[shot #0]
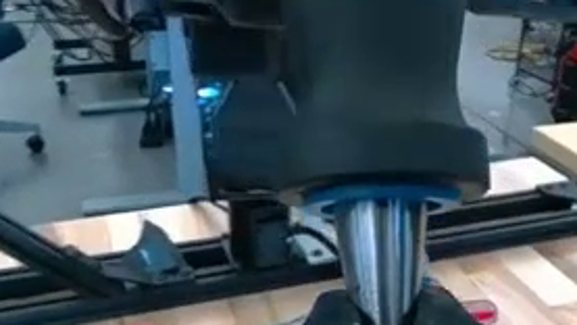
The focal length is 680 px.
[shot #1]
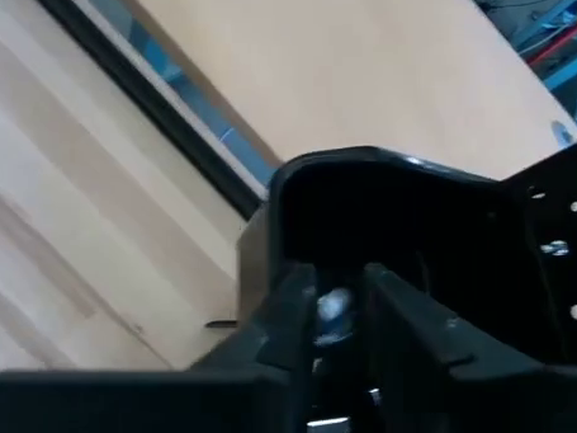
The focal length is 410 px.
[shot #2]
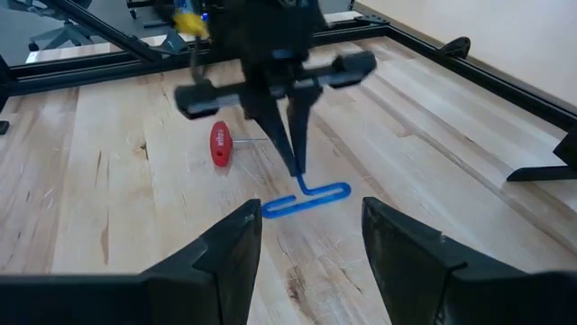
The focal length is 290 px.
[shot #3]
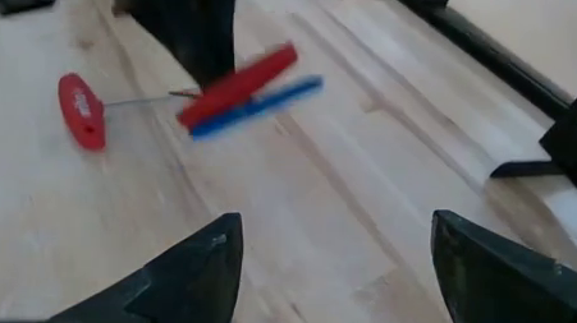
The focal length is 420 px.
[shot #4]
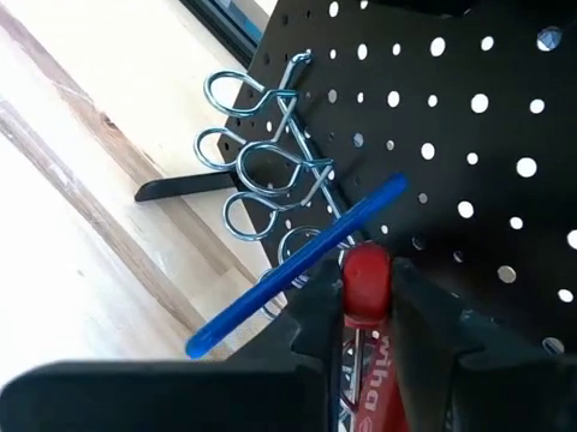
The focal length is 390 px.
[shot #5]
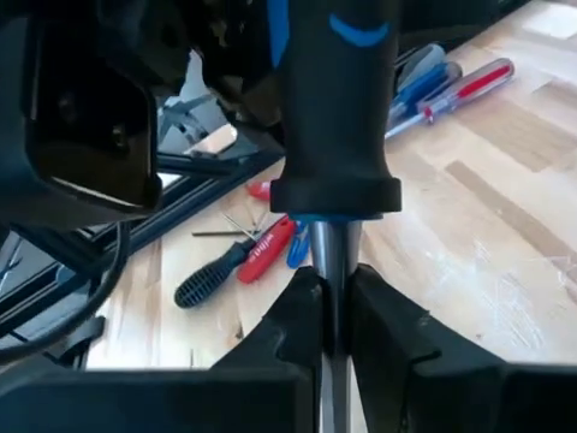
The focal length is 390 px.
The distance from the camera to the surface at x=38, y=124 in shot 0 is 2.93 m.
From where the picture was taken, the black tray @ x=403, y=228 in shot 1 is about 0.16 m away.
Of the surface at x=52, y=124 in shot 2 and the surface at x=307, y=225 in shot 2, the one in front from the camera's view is the surface at x=307, y=225 in shot 2.
